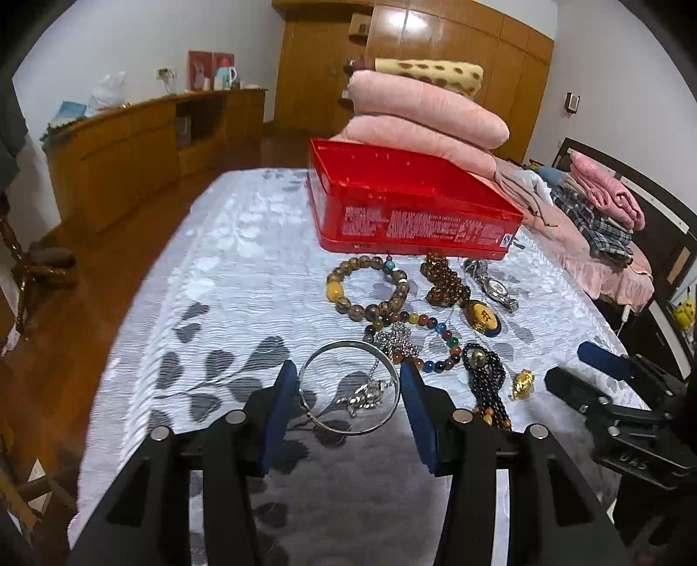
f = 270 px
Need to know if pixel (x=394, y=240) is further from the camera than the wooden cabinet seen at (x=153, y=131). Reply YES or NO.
NO

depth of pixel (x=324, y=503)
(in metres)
Approx. 0.102 metres

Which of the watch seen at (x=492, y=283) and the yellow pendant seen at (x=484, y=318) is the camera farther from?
The watch

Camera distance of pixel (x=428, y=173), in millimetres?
Approx. 437 millimetres

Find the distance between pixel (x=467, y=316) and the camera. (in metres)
Approx. 0.217 metres

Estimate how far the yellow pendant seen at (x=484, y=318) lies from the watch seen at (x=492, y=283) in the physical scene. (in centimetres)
Approx. 6.3 centimetres

